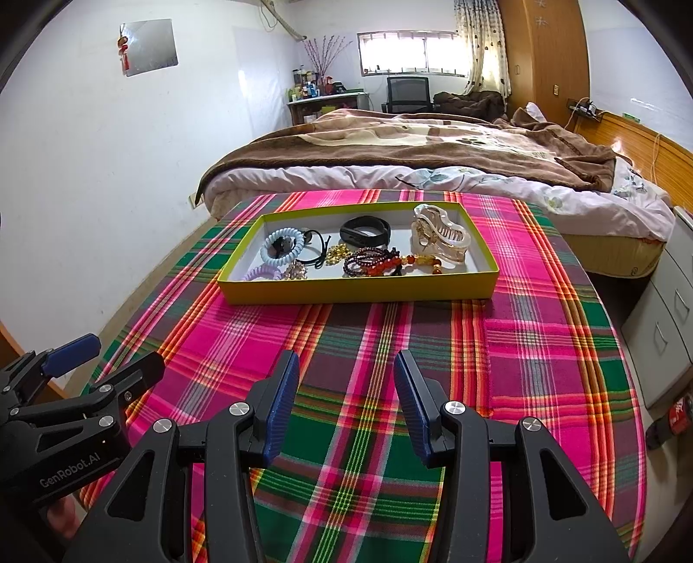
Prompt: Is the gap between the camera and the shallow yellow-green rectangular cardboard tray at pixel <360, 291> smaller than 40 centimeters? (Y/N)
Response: Y

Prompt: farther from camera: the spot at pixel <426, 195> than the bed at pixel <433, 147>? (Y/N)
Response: N

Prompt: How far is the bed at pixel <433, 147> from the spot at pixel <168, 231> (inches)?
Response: 56.2 inches

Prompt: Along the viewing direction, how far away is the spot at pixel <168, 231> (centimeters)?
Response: 127.3 centimeters

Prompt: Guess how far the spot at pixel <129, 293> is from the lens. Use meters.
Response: 1.064 meters

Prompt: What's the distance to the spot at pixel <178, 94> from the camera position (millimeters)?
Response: 1040 millimeters

